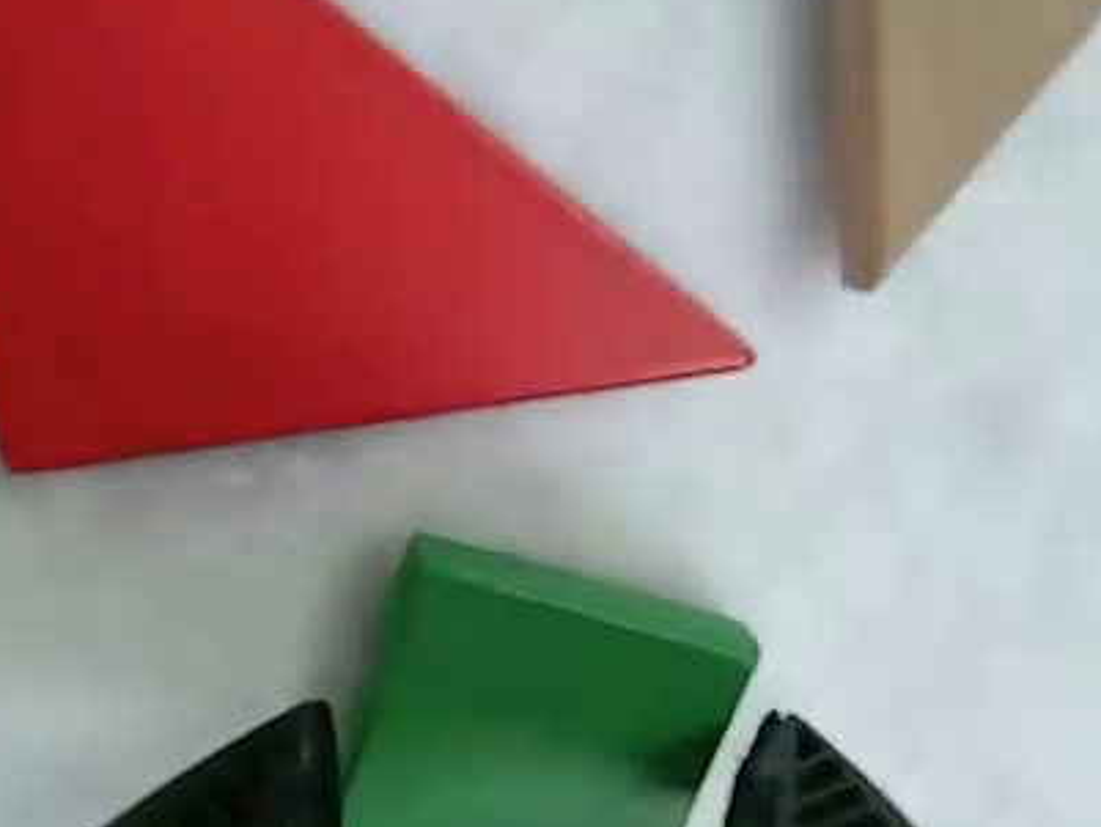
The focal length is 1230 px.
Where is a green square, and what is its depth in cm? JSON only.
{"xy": [550, 707], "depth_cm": 11.5}
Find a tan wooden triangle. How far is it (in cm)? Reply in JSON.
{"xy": [951, 28], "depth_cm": 9.8}
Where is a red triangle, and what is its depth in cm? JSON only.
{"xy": [226, 226], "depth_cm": 10.4}
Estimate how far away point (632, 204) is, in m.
0.111
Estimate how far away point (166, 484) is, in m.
0.119
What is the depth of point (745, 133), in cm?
10.9
